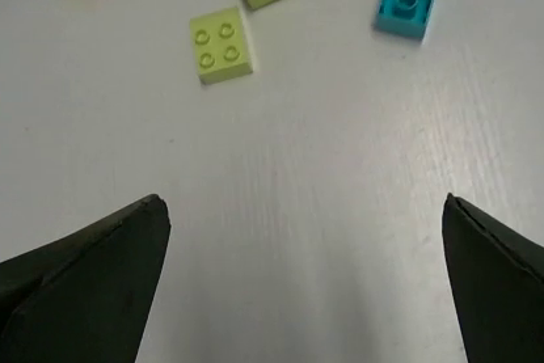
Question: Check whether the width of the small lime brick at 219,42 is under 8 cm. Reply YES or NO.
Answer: YES.

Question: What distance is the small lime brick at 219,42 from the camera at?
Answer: Around 32.5 cm.

